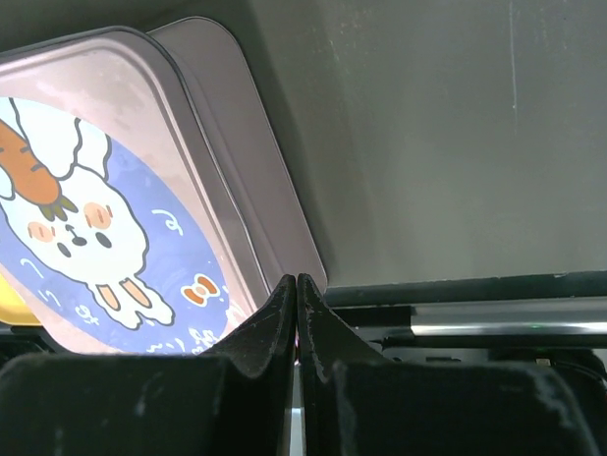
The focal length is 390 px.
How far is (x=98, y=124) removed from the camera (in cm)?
14.0

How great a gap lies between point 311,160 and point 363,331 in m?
0.13

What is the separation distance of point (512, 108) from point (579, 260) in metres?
0.09

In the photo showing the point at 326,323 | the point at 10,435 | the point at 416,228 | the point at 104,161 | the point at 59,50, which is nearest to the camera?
the point at 10,435

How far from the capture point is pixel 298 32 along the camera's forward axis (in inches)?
6.56

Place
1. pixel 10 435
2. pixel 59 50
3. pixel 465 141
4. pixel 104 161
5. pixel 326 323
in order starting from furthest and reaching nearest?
pixel 465 141 > pixel 104 161 > pixel 59 50 > pixel 326 323 > pixel 10 435

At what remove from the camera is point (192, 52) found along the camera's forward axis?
0.15 meters

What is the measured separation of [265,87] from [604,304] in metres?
0.22

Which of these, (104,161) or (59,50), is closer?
(59,50)

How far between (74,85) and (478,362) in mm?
263

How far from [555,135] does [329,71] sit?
102 mm

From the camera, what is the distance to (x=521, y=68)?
0.496 ft

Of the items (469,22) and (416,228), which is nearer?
(469,22)

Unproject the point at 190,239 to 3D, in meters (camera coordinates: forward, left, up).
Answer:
(0.171, 0.050, -0.005)

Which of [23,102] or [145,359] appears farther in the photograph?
[23,102]

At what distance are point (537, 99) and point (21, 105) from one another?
0.664ft

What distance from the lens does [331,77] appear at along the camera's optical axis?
17.4 cm

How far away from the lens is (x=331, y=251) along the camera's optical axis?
0.790ft

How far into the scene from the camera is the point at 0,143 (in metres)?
0.16

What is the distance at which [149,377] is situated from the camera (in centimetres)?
3.3

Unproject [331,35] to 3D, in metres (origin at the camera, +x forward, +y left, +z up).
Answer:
(0.164, -0.012, 0.082)

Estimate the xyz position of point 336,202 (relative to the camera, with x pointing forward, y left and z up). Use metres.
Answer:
(0.217, -0.018, 0.014)

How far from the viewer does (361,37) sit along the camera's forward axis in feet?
0.53
